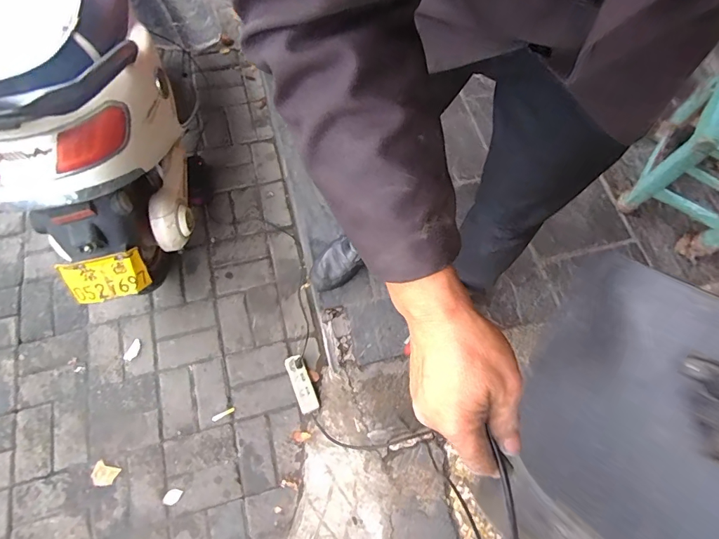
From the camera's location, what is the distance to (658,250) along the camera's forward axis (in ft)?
3.82

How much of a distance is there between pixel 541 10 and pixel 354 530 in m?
1.15

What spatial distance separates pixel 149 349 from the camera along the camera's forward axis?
4.169ft

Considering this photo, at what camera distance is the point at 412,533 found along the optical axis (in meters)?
0.99

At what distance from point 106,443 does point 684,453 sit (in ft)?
4.41

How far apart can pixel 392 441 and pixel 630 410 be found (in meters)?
0.74

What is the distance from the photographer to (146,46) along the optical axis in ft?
3.24

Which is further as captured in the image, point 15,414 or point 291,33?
point 15,414

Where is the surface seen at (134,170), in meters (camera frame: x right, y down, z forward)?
(-0.524, -0.231, 0.943)

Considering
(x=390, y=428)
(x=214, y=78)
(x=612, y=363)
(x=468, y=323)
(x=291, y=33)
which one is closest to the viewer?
(x=291, y=33)

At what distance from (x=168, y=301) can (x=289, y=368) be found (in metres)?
0.47

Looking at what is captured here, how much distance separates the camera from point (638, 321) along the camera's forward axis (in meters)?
0.38

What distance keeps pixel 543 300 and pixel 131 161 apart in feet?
3.55

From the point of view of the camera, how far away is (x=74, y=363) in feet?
4.08

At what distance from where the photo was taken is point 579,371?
16.85 inches

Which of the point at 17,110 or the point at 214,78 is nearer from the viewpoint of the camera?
the point at 17,110

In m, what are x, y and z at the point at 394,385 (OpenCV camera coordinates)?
(0.088, 0.293, 1.020)

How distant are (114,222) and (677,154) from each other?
4.544ft

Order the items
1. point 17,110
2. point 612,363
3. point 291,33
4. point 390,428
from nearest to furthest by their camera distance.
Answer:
point 291,33 < point 612,363 < point 17,110 < point 390,428

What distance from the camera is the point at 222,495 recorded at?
3.731ft

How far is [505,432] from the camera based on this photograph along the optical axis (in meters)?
0.28

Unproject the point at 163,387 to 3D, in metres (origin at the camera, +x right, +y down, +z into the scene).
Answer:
(-0.594, 0.360, 1.231)
